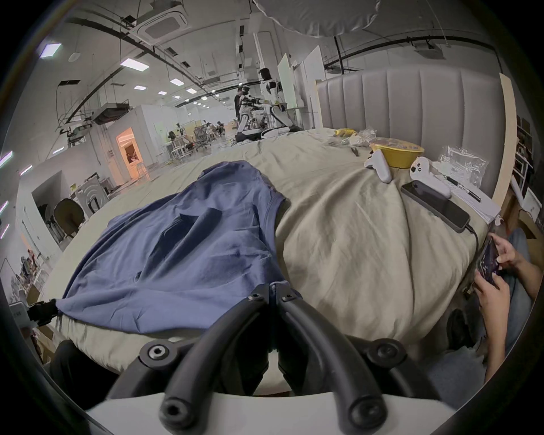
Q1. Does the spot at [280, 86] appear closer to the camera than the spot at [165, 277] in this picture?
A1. no

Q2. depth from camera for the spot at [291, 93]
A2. 118.1 inches

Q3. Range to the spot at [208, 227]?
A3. 10.3 inches

